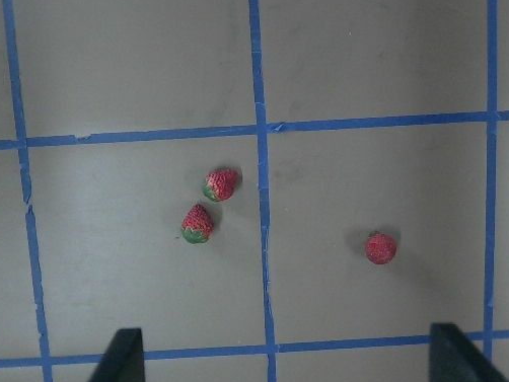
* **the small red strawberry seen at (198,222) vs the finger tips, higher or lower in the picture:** higher
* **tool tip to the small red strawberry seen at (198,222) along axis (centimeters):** 30
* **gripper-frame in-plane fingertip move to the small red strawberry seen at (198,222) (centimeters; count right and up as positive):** [-6, -3]
